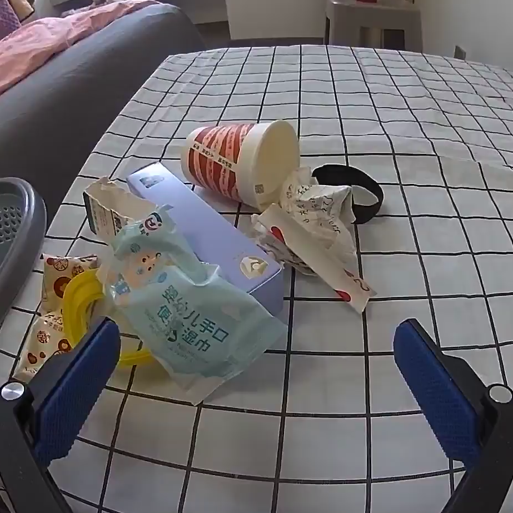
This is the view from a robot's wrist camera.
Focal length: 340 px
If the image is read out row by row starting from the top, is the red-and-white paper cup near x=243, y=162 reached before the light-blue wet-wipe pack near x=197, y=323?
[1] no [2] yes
[2] yes
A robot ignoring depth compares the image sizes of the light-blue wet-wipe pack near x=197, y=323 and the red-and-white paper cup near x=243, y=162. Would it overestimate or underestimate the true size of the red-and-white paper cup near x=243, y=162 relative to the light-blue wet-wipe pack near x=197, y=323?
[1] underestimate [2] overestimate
[1] underestimate
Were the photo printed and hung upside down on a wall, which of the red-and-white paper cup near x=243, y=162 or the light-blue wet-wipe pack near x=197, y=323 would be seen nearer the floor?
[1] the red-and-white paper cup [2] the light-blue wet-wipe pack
[1] the red-and-white paper cup
